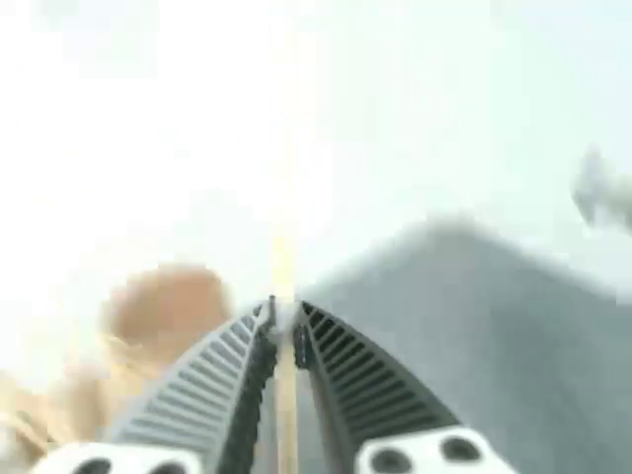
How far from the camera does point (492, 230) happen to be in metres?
0.721

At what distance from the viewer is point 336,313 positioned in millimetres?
605

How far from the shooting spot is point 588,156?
57.9 centimetres

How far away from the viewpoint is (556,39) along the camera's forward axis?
567 millimetres

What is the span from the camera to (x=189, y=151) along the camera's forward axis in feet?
1.459

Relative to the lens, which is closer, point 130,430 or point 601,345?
point 130,430

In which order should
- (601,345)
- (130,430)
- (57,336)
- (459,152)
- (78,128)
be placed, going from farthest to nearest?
(459,152) > (601,345) > (57,336) > (78,128) > (130,430)

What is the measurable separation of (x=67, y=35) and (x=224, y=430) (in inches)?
14.73

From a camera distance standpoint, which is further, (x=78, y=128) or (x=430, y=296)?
(x=430, y=296)

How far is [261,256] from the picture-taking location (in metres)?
0.540

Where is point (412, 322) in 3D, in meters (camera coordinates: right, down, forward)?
(0.128, 0.111, 0.585)

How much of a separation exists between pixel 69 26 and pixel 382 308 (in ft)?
1.536

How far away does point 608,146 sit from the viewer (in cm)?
55.6

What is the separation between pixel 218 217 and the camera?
1.604 feet

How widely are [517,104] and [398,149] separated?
180mm

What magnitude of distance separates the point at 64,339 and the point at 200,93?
272mm

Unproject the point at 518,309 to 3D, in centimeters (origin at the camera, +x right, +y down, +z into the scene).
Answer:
(27.3, 9.6, 59.8)

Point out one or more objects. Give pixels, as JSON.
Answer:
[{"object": "thin wooden chopstick", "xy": [284, 262]}]
